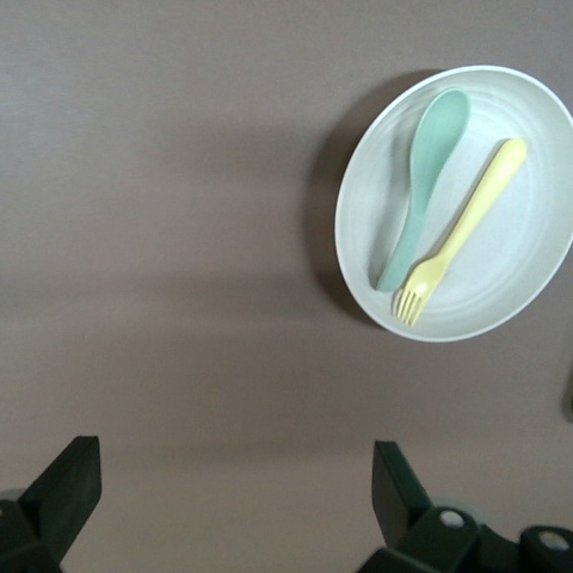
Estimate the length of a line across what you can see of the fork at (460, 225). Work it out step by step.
True span ~ 16.2 cm
Edges: (398, 319), (519, 138)
Span in pixels = sqrt((519 - 398)**2 + (319 - 138)**2) = 218 px
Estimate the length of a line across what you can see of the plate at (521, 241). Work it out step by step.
True span ~ 19.9 cm
Edges: (395, 332), (524, 74)
Span in pixels = sqrt((524 - 395)**2 + (332 - 74)**2) = 288 px
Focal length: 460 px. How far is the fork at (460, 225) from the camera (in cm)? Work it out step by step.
Depth = focal length * true span / span in pixels = 460 * 16.2 / 218 = 34.2 cm
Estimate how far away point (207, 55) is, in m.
0.289
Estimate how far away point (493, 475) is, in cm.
46.0
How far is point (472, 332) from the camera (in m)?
0.370
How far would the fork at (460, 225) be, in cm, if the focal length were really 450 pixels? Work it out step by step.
Depth = focal length * true span / span in pixels = 450 * 16.2 / 218 = 33.4 cm
